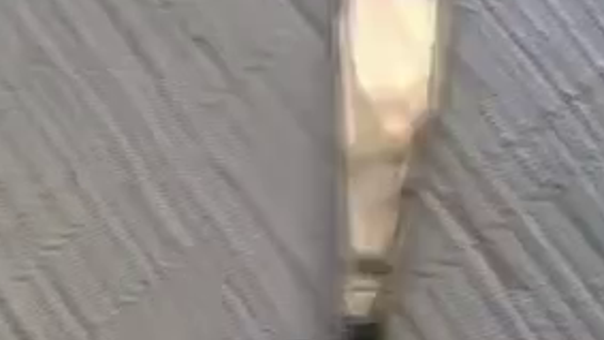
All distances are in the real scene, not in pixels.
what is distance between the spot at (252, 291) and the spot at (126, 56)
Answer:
approximately 6.2 cm
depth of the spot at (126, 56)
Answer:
approximately 16.2 cm
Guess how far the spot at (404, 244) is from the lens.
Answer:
approximately 14.6 cm
